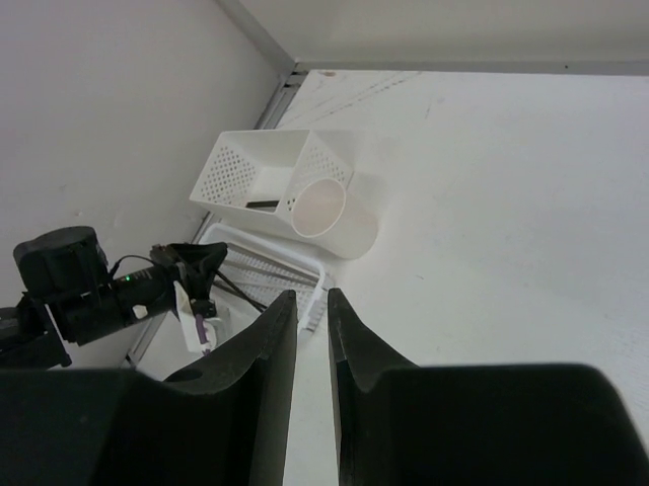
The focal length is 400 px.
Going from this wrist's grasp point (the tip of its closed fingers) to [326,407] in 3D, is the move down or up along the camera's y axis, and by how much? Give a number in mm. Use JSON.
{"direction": "down", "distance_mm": 161}

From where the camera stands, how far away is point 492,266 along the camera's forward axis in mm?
398

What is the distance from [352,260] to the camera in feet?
1.650

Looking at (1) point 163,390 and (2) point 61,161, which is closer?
(1) point 163,390

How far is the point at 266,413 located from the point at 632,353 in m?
0.345

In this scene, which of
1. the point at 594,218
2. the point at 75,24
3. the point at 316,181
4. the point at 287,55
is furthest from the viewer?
the point at 287,55

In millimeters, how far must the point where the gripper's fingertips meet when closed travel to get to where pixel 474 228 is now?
323

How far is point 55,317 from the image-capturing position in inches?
15.53

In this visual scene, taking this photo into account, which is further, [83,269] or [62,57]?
[62,57]

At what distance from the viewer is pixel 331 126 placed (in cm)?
63.1

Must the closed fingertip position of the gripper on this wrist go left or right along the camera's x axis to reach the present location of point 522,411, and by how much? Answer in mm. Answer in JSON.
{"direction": "right", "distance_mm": 21}

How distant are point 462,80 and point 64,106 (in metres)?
0.587

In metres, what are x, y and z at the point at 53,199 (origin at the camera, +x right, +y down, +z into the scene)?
(-0.439, -0.074, 0.637)

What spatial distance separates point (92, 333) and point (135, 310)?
0.150 ft

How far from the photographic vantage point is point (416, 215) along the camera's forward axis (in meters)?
0.475

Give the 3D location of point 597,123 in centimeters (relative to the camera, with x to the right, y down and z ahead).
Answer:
(26.9, -12.2, 39.3)

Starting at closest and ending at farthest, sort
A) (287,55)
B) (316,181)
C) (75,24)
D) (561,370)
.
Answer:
1. (561,370)
2. (316,181)
3. (75,24)
4. (287,55)

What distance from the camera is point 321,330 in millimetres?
488

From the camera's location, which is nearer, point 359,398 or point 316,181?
point 359,398

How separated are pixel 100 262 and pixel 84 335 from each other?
0.249 feet

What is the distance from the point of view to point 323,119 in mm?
648

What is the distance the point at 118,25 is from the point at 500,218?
639 mm

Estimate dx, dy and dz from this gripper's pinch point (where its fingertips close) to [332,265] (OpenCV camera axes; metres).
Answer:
(0.013, 0.007, 0.371)

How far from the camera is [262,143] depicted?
597 millimetres

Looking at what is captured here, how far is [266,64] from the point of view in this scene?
2.727ft

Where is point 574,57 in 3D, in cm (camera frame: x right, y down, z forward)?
(28.2, -21.4, 44.9)

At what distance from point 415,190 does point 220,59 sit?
0.505 meters
